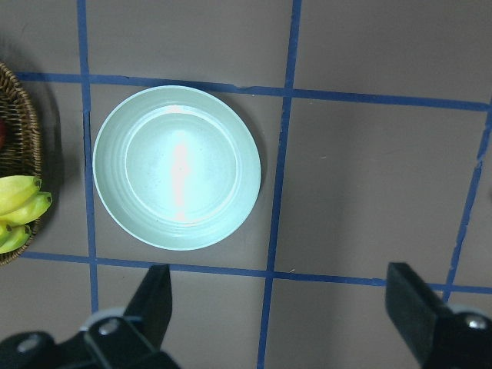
the plate breadth: 8 inches
